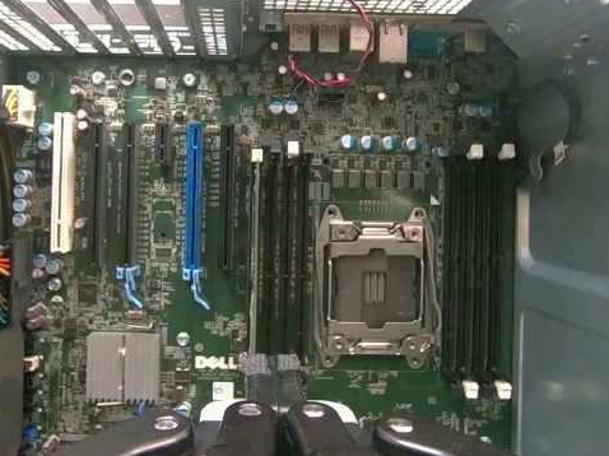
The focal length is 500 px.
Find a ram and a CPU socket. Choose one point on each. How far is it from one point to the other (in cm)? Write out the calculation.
Ram: pixel (255, 254), depth ≈ 31.9 cm
CPU socket: pixel (375, 287), depth ≈ 32.0 cm
Gap across the image ≈ 8.0 cm
Depth gap = 32.0 − 31.9 = 0.1 cm
Distance = √(gap across the image² + depth gap²) = √(8.0² + 0.1²) = 8.0 cm
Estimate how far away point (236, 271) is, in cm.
32.2
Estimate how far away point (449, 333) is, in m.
0.319
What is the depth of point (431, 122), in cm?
32.6
